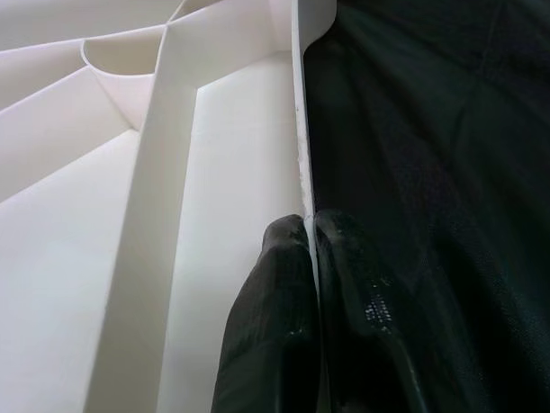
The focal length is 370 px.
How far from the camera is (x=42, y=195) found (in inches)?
8.34

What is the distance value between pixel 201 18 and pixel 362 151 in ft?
0.389

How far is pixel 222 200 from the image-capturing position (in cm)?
17.1

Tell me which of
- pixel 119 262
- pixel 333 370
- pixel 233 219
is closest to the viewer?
pixel 333 370

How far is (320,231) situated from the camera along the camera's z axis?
0.082 metres

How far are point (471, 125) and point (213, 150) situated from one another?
15.6 centimetres

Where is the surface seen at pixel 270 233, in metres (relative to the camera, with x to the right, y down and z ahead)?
(-0.001, 0.006, 0.086)

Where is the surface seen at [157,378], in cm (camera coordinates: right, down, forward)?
(-3.9, 5.7, 12.2)

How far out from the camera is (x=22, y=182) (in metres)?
0.214

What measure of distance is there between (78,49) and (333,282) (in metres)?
0.204

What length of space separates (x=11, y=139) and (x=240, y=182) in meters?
0.131

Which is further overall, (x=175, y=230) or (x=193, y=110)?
(x=193, y=110)

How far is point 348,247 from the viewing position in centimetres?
7.1

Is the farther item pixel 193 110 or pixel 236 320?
pixel 193 110

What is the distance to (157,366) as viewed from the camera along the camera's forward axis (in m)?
0.124

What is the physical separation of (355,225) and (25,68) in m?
0.218

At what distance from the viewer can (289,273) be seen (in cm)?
6.8

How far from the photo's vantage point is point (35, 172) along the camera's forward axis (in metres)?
0.215

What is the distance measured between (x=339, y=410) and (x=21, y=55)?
0.239 metres

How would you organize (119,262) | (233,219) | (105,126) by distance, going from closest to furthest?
(119,262) → (233,219) → (105,126)

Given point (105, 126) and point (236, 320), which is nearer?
point (236, 320)

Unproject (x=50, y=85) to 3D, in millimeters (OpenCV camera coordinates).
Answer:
(-118, -63, 193)

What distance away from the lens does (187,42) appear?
20.7cm
